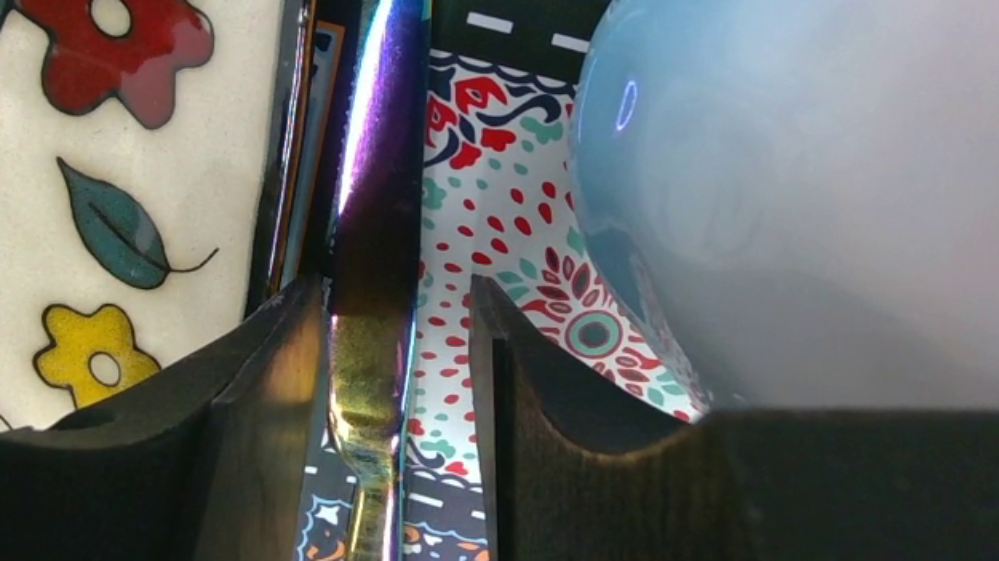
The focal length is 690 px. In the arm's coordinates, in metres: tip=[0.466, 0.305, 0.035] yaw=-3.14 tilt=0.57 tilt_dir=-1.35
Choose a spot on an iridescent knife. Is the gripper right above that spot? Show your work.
Iridescent knife: at (374, 238)
Where the gripper would land: (394, 291)
Offset right in the picture ≈ -0.004 m
Offset up in the picture ≈ 0.012 m
Picture right, in the arm's axes = (cos(yaw), sin(yaw)) = (cos(-3.14), sin(-3.14)) = (-1.000, -0.002)
Picture up, in the arm's axes = (-sin(yaw), cos(yaw)) = (0.002, -1.000)
Move = offset right × picture right + offset up × picture up = -0.004 × (-1.000, -0.002) + 0.012 × (0.002, -1.000) = (0.004, -0.012) m
New position = tip + move = (0.466, 0.305) + (0.004, -0.012) = (0.470, 0.293) m
Distance to move = √(0.004² + (-0.012)²) = 0.013 m
Lined up (within 0.02 m)? 0.013 < 0.02, so yes
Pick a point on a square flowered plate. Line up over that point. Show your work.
Square flowered plate: at (31, 2)
Where the gripper would land: (394, 291)
Offset right in the picture ≈ -0.066 m
Offset up in the picture ≈ 0.060 m
Picture right, in the arm's axes = (cos(yaw), sin(yaw)) = (cos(-3.14), sin(-3.14)) = (-1.000, -0.002)
Picture up, in the arm's axes = (-sin(yaw), cos(yaw)) = (0.002, -1.000)
Move = offset right × picture right + offset up × picture up = -0.066 × (-1.000, -0.002) + 0.060 × (0.002, -1.000) = (0.066, -0.060) m
New position = tip + move = (0.466, 0.305) + (0.066, -0.060) = (0.532, 0.245) m
Distance to move = √(0.066² + (-0.060)²) = 0.089 m
Lined up to begin with (within 0.02 m)? 0.089 ≥ 0.02, so no
